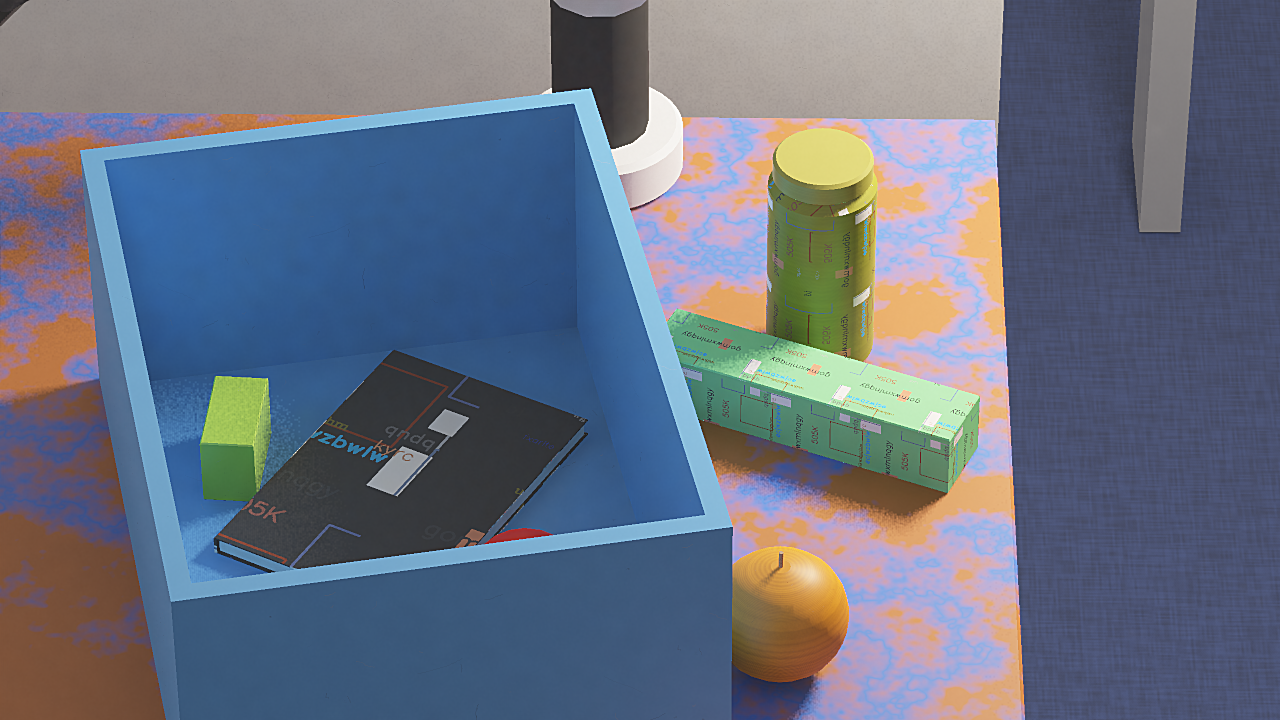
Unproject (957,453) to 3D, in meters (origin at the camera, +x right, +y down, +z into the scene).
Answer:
(0.184, 0.054, 3.252)

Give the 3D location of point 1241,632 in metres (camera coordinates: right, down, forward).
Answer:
(0.485, 0.220, 4.519)

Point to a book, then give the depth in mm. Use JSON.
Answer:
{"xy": [403, 471], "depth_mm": 3252}

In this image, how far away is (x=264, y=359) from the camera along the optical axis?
3342 mm

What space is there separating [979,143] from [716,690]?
1.947ft

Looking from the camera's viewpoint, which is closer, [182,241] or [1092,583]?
[182,241]

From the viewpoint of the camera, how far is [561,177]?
10.828 ft

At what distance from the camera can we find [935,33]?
12.032 feet

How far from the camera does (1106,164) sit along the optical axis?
5.004 m

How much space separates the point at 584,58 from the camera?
341.5 centimetres

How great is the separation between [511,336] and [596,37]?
0.192 meters

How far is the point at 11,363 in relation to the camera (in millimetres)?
3353

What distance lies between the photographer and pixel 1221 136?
5035 mm

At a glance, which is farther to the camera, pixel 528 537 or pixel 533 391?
pixel 533 391

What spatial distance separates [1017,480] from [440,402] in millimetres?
1434

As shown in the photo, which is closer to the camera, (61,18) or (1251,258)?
(61,18)

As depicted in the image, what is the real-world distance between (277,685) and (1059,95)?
221.8cm

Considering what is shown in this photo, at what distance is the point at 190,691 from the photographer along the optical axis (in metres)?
2.972
